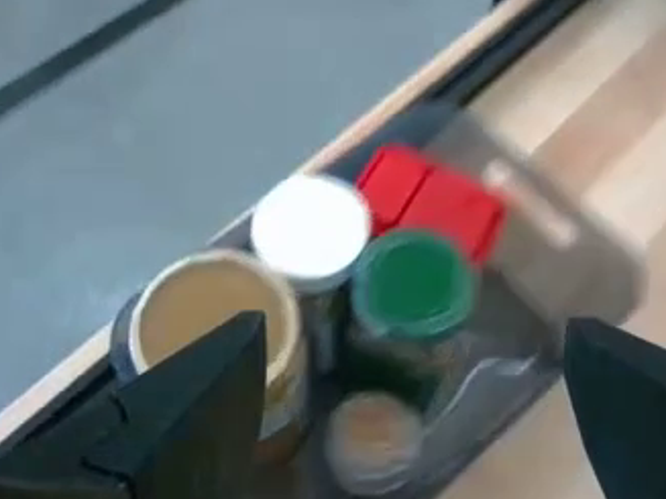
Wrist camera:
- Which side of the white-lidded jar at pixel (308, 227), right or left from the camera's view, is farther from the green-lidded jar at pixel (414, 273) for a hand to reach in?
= left
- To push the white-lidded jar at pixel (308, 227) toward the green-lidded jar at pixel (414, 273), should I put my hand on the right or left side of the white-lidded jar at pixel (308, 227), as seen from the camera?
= left
